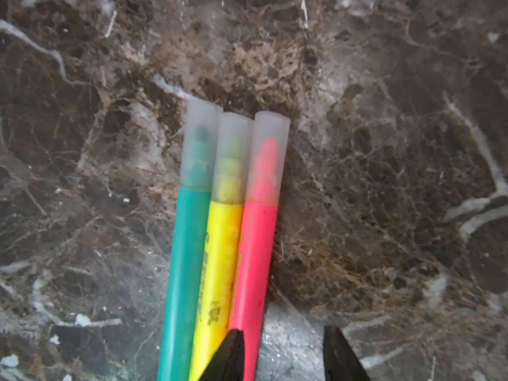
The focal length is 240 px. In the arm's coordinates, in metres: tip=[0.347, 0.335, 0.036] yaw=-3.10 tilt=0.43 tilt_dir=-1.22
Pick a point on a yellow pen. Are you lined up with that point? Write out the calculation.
Yellow pen: pixel (225, 212)
Where the gripper would land: (291, 312)
Offset right in the image ≈ -0.027 m
Offset up in the image ≈ 0.046 m
Image right, in the arm's axes = (cos(yaw), sin(yaw)) = (cos(-3.10), sin(-3.10)) = (-0.999, -0.042)
Image up, in the arm's axes = (-sin(yaw), cos(yaw)) = (0.042, -0.999)
Move = offset right * image right + offset up * image up = -0.027 * (-0.999, -0.042) + 0.046 * (0.042, -0.999) = (0.029, -0.045) m
Target = tip + move = (0.347, 0.335) + (0.029, -0.045) = (0.376, 0.290) m
Length of the move = sqrt(0.029^2 + (-0.045)^2) = 0.054 m
Lined up (within 0.02 m)? 0.054 >= 0.02, so no
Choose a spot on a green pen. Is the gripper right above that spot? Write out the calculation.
Green pen: pixel (204, 113)
Where the gripper would land: (291, 312)
Offset right in the image ≈ -0.035 m
Offset up in the image ≈ 0.086 m
Image right, in the arm's axes = (cos(yaw), sin(yaw)) = (cos(-3.10), sin(-3.10)) = (-0.999, -0.042)
Image up, in the arm's axes = (-sin(yaw), cos(yaw)) = (0.042, -0.999)
Move = offset right * image right + offset up * image up = -0.035 * (-0.999, -0.042) + 0.086 * (0.042, -0.999) = (0.039, -0.084) m
Target = tip + move = (0.347, 0.335) + (0.039, -0.084) = (0.386, 0.251) m
Length of the move = sqrt(0.039^2 + (-0.084)^2) = 0.093 m
Lined up (within 0.02 m)? 0.093 >= 0.02, so no
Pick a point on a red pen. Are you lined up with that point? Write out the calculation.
Red pen: pixel (271, 127)
Where the gripper would land: (291, 312)
Offset right in the image ≈ -0.007 m
Offset up in the image ≈ 0.080 m
Image right, in the arm's axes = (cos(yaw), sin(yaw)) = (cos(-3.10), sin(-3.10)) = (-0.999, -0.042)
Image up, in the arm's axes = (-sin(yaw), cos(yaw)) = (0.042, -0.999)
Move = offset right * image right + offset up * image up = -0.007 * (-0.999, -0.042) + 0.080 * (0.042, -0.999) = (0.010, -0.080) m
Target = tip + move = (0.347, 0.335) + (0.010, -0.080) = (0.357, 0.255) m
Length of the move = sqrt(0.010^2 + (-0.080)^2) = 0.081 m
Lined up (within 0.02 m)? 0.081 >= 0.02, so no
